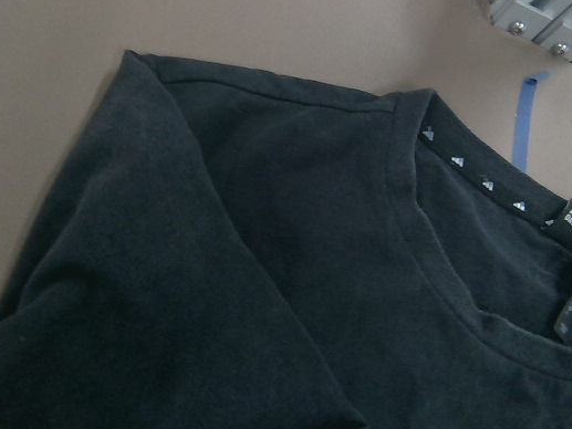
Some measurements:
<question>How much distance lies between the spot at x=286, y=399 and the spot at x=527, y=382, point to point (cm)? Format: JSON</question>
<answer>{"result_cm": 12.0}</answer>
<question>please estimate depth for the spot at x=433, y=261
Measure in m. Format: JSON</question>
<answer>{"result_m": 0.244}</answer>
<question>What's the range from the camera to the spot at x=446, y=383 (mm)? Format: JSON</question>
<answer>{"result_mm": 221}</answer>
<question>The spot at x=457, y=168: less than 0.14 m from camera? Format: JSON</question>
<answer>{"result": false}</answer>
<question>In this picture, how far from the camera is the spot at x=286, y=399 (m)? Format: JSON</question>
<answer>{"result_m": 0.196}</answer>
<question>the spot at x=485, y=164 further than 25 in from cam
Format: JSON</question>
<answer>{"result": false}</answer>
